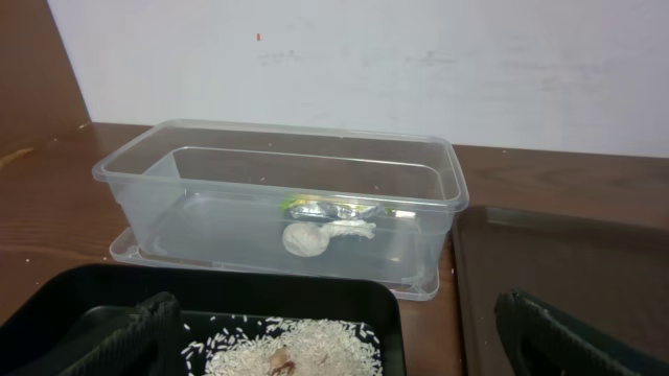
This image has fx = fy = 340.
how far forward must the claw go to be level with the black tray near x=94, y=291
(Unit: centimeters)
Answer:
Around 14.6 cm forward.
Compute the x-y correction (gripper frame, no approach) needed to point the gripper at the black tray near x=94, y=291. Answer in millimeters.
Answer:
It's 205 mm to the left and 132 mm down in the gripper's frame.
